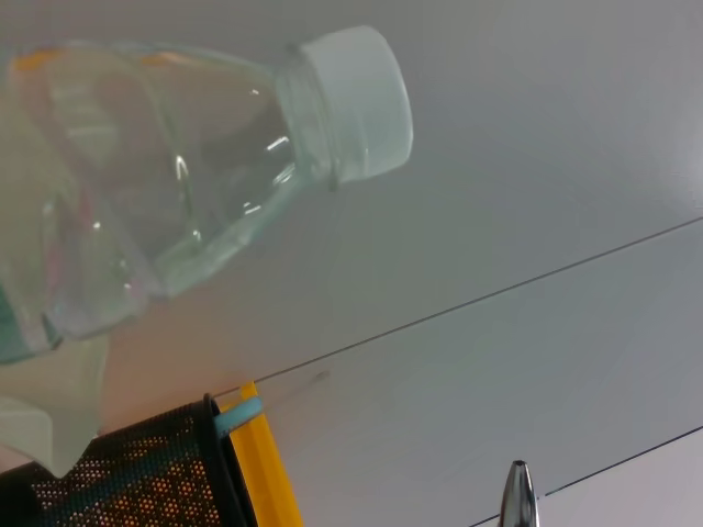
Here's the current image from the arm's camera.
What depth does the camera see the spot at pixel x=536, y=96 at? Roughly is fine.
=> Around 18 inches
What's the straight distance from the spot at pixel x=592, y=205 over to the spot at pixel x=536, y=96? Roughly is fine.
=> Around 5 inches
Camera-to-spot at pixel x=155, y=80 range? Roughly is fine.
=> Around 5 inches
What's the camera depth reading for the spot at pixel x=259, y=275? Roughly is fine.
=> Around 18 inches
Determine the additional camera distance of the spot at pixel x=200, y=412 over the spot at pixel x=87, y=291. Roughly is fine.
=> Around 6 inches
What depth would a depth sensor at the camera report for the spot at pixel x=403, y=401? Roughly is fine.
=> Around 24 inches
